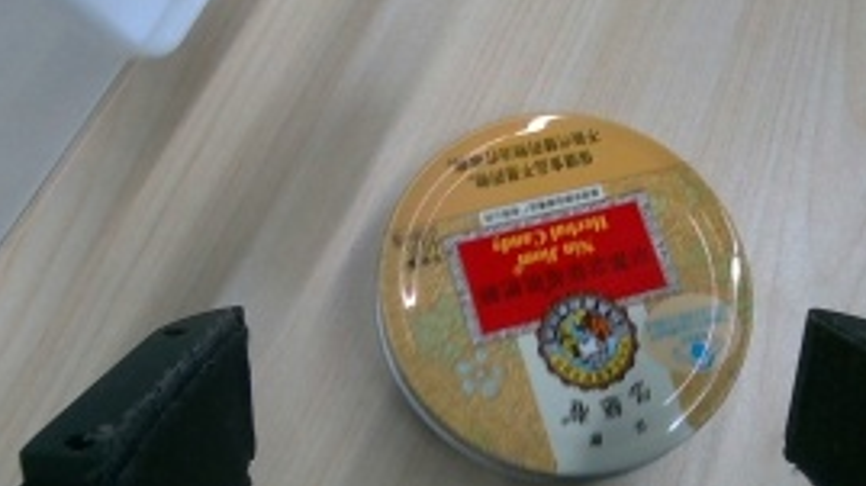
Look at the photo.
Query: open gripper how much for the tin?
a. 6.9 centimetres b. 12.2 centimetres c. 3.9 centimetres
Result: a
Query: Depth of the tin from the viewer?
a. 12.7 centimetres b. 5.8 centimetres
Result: a
